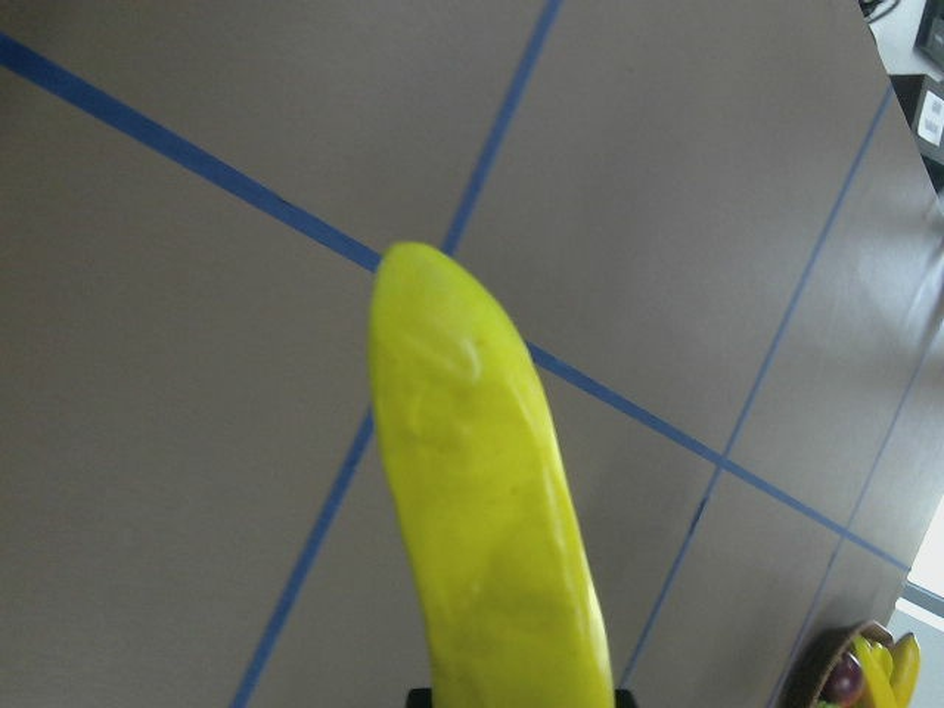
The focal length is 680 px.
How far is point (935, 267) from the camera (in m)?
0.860
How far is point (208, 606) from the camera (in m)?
0.349
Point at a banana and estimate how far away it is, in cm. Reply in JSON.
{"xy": [516, 637], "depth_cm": 14.2}
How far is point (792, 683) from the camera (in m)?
0.945
